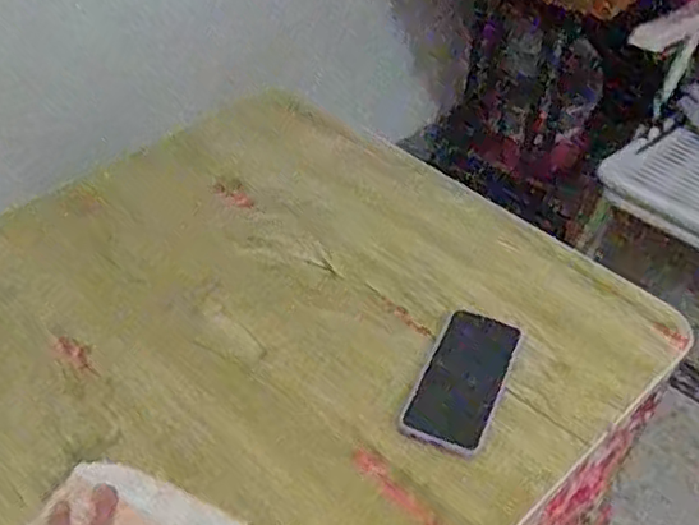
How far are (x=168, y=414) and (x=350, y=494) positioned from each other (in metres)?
0.20

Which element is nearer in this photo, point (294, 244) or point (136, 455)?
point (136, 455)

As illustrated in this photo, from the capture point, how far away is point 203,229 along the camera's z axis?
92.7 cm

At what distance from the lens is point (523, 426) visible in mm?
718

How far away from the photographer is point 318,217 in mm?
1006

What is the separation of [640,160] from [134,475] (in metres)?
1.42

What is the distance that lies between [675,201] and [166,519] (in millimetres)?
1433

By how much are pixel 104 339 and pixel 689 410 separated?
4.228ft

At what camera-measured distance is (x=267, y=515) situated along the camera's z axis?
0.66 metres

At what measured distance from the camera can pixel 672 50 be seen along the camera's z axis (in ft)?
5.46

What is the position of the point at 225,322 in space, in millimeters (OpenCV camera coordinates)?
(-132, 64, 822)

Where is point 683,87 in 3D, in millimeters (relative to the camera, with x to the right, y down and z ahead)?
(730, -383, 1706)

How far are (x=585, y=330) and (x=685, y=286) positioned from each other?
101.2cm

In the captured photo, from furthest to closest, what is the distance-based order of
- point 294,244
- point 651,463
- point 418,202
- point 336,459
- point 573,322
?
point 651,463 → point 418,202 → point 294,244 → point 573,322 → point 336,459

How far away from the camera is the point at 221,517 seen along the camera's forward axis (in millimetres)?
652

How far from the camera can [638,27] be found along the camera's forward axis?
164.6cm

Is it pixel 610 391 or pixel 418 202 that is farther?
pixel 418 202

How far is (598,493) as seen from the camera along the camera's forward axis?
86.9 cm

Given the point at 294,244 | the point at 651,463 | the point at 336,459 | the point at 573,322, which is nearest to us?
the point at 336,459

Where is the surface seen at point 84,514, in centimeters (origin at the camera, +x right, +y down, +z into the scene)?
(-22.3, 21.2, 64.8)

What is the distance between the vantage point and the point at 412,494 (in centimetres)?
66.9

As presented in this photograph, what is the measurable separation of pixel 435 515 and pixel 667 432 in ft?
3.78

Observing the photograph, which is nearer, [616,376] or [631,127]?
[616,376]
